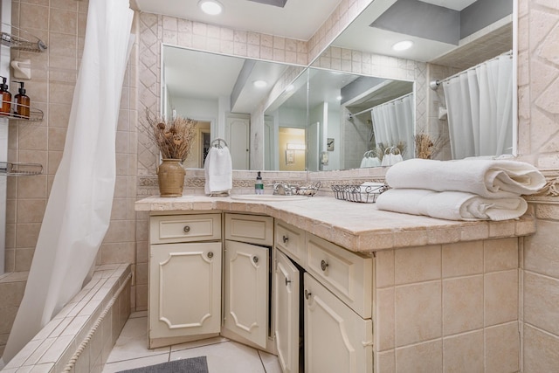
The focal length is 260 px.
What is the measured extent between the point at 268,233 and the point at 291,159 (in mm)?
1010

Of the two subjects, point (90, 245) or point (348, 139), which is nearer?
point (90, 245)

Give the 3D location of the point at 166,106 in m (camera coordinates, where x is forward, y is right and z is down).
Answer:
(1.89, -0.82, -0.58)

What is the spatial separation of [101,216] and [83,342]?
0.52m

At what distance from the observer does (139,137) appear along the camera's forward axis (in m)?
1.83

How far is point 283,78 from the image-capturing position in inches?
85.0

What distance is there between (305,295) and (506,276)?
58cm

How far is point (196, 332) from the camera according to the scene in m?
1.42

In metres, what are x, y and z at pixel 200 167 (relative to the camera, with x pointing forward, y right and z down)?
(1.95, -0.59, -0.14)

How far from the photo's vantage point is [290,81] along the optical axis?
2182 millimetres

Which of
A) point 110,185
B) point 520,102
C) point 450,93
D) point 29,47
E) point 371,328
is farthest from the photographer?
point 29,47

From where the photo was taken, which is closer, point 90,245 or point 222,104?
point 90,245

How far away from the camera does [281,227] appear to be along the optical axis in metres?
1.17

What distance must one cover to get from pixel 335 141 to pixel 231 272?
1099 mm

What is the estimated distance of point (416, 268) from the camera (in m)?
0.61

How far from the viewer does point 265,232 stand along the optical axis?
4.27ft

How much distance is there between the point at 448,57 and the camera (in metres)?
1.03

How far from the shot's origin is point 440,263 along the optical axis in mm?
634

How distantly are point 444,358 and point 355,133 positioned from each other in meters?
1.24

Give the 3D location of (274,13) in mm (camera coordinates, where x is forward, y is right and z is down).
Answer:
(1862, -34, -1239)

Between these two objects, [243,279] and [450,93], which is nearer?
[450,93]

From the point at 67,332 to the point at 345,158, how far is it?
160cm

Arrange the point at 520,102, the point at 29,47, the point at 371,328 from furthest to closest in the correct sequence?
the point at 29,47, the point at 520,102, the point at 371,328
